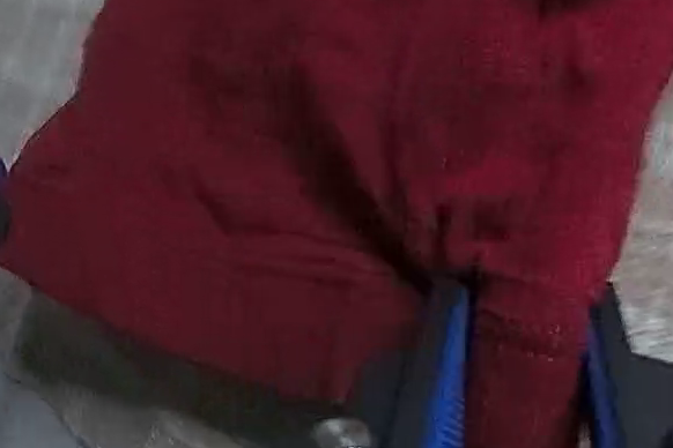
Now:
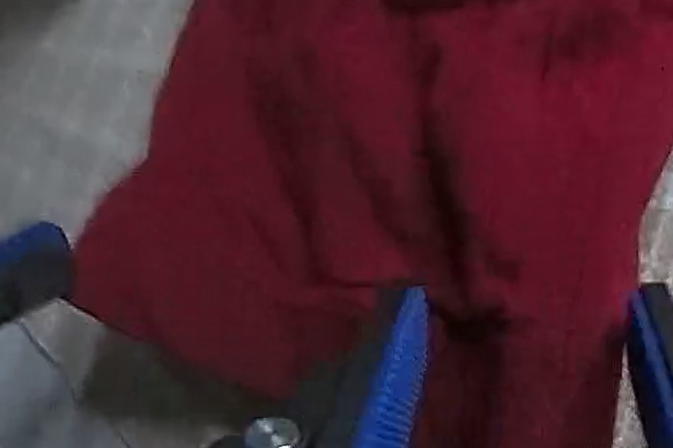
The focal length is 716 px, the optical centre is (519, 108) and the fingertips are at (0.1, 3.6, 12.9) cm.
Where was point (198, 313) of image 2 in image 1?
[143, 280]
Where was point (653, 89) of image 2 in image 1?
[666, 31]
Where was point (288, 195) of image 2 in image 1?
[235, 140]
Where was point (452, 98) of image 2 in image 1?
[428, 35]
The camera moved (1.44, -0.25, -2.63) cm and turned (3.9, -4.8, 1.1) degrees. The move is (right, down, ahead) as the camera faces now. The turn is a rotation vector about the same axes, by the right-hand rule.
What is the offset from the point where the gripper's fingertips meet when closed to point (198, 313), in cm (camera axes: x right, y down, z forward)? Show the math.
Same point in image 1: (143, 280)
Lens distortion: too large to triangulate
Depth ≈ 18.9 cm
Right of the camera ≈ -9.5 cm
Down from the camera ≈ 6.0 cm
From the fingertips = (right, down, depth) - fingertips = (-9.5, 6.0, 18.9) - (0.1, 3.6, 12.9) = (-9.6, 2.4, 6.0) cm
Between the fingers? no
